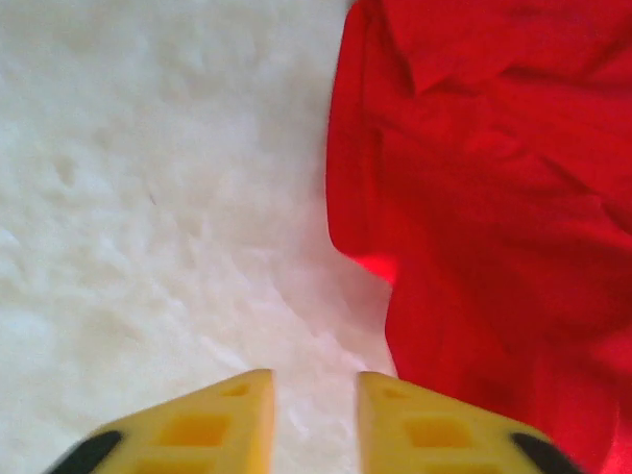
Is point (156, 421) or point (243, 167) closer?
point (156, 421)

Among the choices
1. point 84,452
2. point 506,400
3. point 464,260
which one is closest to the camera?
point 84,452

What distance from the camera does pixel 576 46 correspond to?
250 millimetres

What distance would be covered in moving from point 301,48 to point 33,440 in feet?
0.82

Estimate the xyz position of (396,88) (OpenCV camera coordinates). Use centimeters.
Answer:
(4.7, -8.6, 23.8)

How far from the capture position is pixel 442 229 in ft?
0.73

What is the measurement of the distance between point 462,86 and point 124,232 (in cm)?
20.4

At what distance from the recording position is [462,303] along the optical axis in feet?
0.71

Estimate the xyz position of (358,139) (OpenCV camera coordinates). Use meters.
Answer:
(0.024, -0.055, 0.231)

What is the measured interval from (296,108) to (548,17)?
165mm

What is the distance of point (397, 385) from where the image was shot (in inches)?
3.27

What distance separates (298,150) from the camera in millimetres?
236

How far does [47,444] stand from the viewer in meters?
0.20

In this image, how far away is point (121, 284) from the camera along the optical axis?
20.9 centimetres

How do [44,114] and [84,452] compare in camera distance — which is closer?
[84,452]

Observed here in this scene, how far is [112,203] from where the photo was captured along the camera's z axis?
0.694ft

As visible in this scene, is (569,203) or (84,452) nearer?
(84,452)

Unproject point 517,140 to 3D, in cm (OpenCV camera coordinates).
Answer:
(11.6, -5.6, 23.7)

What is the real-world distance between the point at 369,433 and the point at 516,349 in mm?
154

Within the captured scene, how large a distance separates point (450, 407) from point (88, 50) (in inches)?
9.48

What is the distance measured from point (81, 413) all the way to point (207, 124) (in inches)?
6.37

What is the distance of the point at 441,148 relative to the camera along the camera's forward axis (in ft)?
0.76

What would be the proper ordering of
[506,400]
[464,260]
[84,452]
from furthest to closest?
1. [464,260]
2. [506,400]
3. [84,452]
